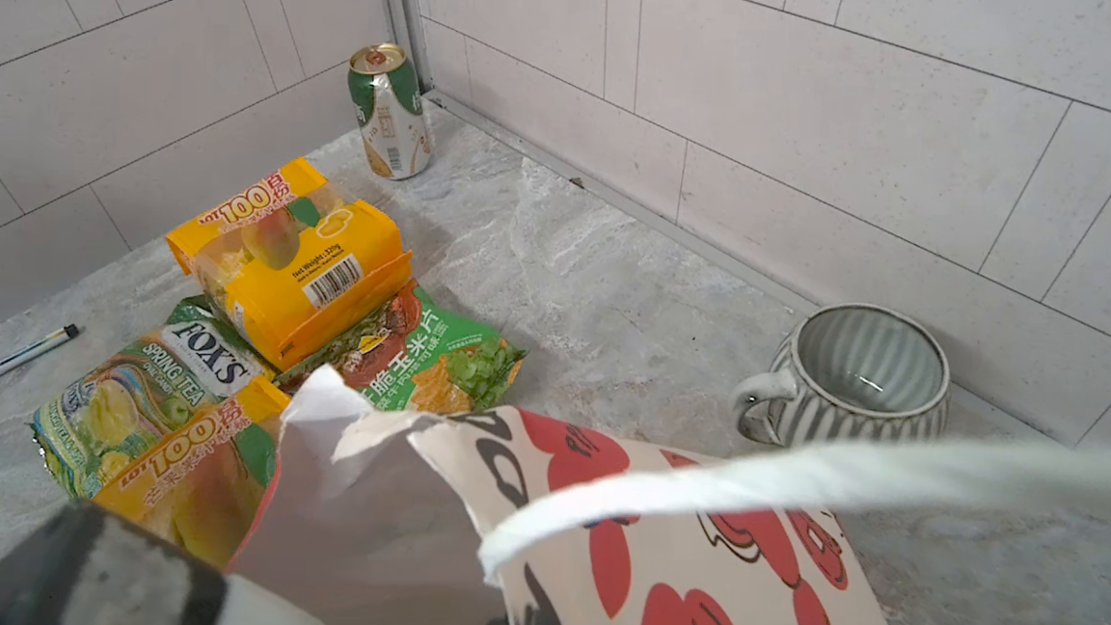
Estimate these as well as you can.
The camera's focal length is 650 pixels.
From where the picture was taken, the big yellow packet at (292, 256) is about 50.0 cm away.
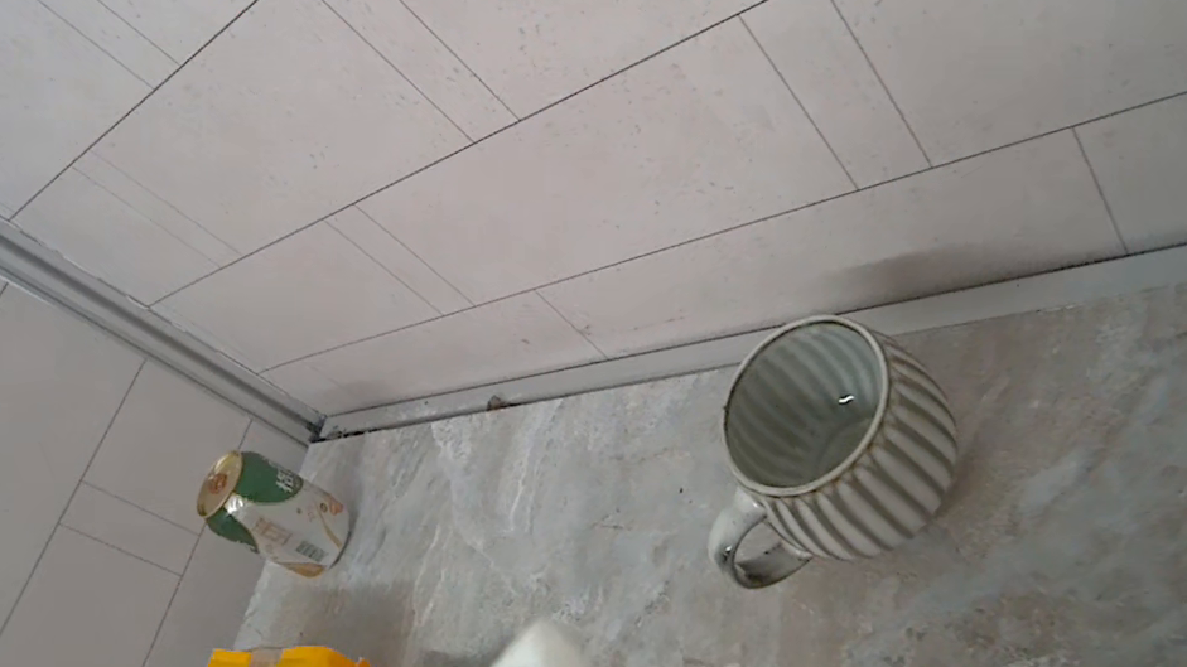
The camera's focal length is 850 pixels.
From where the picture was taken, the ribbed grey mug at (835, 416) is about 43.5 cm away.
